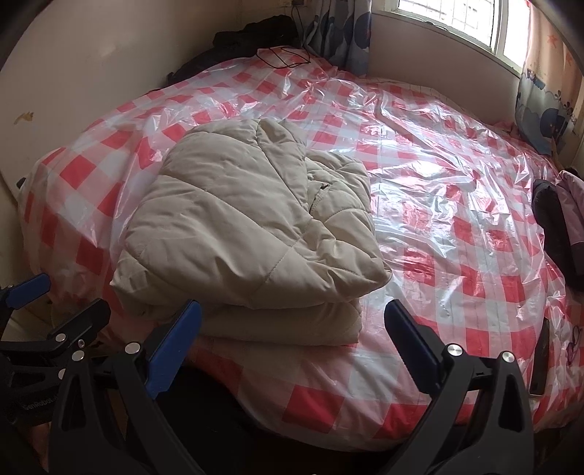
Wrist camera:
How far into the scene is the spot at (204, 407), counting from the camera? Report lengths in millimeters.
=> 180 millimeters
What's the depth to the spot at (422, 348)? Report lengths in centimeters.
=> 6.8 centimeters
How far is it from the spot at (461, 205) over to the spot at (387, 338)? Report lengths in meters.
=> 0.362 meters
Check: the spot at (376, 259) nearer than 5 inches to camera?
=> no
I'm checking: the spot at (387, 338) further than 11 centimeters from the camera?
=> yes
